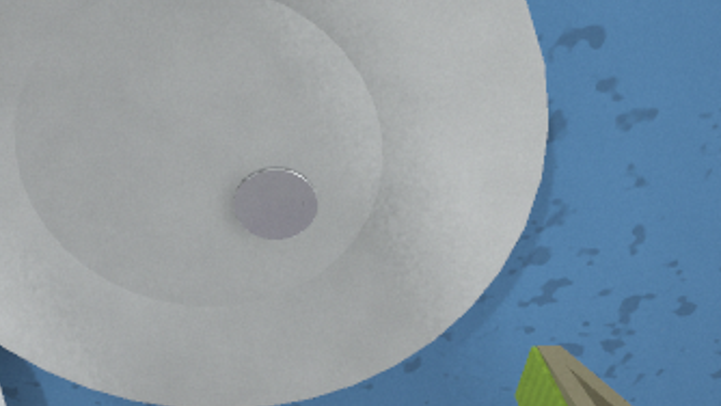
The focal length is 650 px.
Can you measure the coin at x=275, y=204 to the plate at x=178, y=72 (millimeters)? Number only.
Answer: 48
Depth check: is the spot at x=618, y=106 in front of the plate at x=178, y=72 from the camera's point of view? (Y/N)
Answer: N
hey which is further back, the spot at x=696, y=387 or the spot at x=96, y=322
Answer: spot at x=696, y=387
